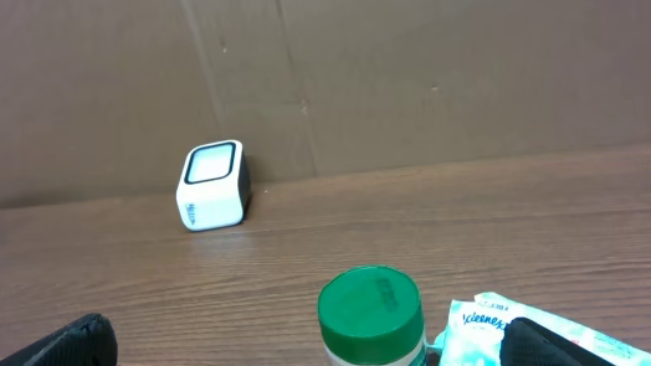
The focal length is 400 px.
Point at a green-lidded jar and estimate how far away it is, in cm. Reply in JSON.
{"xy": [370, 315], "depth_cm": 23.8}
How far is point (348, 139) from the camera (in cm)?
62.4
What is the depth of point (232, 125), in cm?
66.1
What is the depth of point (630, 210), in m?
0.405
